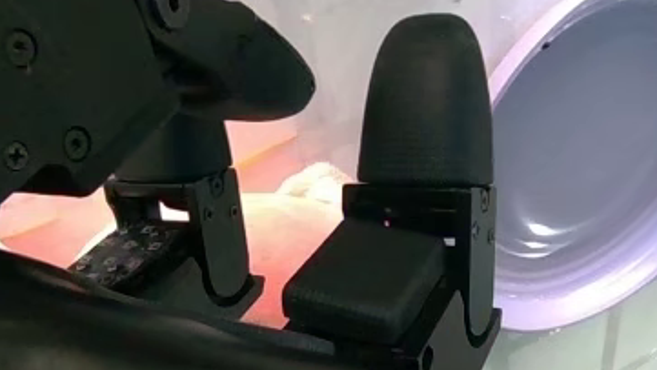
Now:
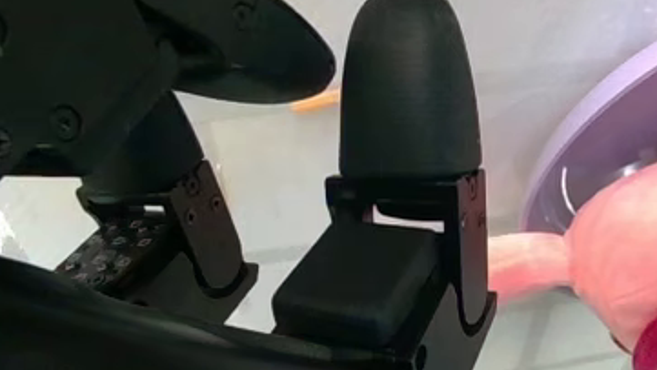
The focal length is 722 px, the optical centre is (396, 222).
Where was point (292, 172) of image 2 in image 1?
hidden
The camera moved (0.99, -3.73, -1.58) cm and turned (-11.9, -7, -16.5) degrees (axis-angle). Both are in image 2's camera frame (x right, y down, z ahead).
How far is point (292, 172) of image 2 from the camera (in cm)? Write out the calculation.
Match in image 1: hidden, so can't triangulate
Estimated depth ≈ 30.4 cm
